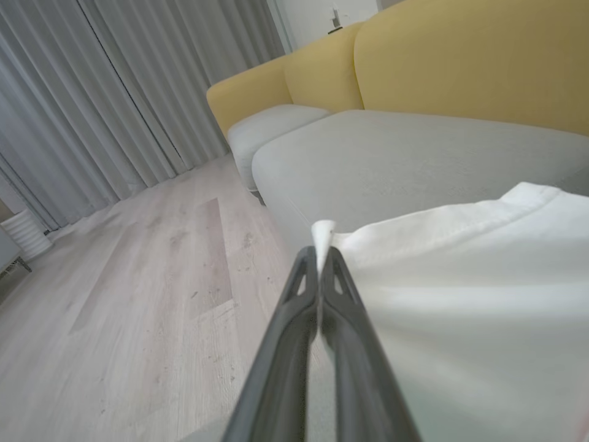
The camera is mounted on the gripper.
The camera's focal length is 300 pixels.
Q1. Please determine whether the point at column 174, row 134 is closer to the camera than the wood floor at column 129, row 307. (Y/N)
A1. N

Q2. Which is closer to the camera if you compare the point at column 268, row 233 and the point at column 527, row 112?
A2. The point at column 527, row 112

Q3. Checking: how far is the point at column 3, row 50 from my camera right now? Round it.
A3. About 2.6 m

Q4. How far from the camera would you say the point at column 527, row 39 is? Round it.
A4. About 0.6 m

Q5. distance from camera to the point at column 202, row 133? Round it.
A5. About 3.3 m

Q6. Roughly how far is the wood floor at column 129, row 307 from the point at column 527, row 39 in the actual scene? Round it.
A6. About 1.6 m

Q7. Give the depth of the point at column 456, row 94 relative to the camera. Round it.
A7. About 0.8 m

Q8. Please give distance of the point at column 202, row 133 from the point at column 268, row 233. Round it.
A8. About 2.3 m

